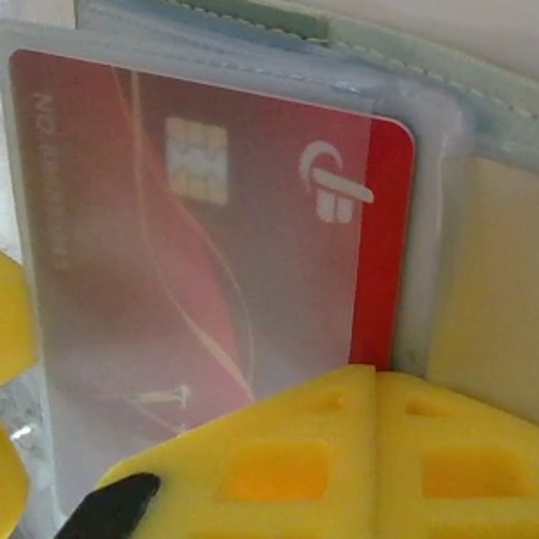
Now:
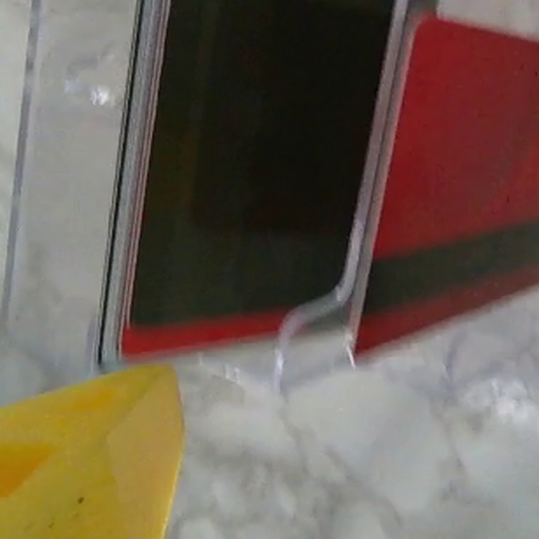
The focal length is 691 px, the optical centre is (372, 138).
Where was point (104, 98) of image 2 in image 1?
out of view
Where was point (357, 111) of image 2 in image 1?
out of view
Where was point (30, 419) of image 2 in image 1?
on the gripper
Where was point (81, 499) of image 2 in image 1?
on the gripper
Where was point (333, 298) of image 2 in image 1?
out of view
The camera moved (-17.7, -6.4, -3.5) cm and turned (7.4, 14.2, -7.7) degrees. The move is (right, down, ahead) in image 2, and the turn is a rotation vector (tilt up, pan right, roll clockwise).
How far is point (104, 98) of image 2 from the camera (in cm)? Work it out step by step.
Same point in image 1: out of view, so can't triangulate
Depth by eye ≈ 25.0 cm
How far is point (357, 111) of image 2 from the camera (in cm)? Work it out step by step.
Same point in image 1: out of view, so can't triangulate
Depth by eye ≈ 12.7 cm
